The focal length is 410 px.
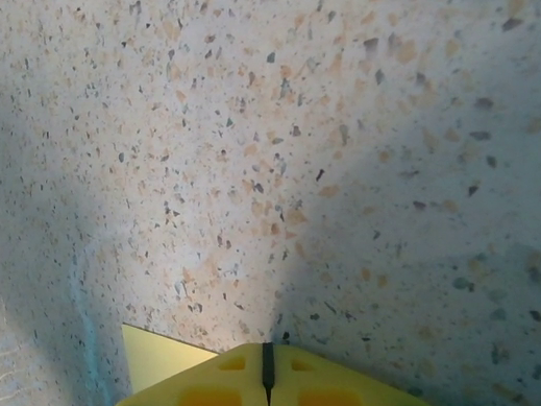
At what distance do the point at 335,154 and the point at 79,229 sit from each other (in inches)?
4.76

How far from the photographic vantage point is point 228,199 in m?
0.098

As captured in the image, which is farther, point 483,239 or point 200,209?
point 200,209

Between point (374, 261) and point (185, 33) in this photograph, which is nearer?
point (374, 261)

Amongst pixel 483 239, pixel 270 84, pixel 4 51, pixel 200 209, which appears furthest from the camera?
pixel 4 51

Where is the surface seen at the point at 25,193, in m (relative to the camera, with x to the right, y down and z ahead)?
(-0.119, -0.005, 0.195)

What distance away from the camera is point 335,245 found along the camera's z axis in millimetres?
79

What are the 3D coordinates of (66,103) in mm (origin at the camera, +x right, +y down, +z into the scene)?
(-75, -36, 149)

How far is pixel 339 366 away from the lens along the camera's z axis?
7.7 centimetres

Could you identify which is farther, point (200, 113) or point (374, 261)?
point (200, 113)

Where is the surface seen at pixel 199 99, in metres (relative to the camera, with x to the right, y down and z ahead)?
(-0.017, -0.025, 0.099)

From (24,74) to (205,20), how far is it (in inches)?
4.74

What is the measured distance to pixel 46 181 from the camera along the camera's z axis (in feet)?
0.571

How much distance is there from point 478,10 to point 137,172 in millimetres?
97

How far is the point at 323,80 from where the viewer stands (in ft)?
0.248

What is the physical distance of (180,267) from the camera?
11.5 cm

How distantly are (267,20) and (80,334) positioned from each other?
15.5cm

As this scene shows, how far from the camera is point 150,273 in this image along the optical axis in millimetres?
127

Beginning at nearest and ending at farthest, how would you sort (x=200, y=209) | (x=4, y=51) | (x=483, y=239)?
(x=483, y=239), (x=200, y=209), (x=4, y=51)

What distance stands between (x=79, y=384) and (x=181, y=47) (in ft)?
0.533

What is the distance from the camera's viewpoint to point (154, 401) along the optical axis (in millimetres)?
64

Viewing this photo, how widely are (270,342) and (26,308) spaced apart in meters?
0.189

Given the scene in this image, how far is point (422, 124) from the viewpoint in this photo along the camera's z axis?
0.065 m
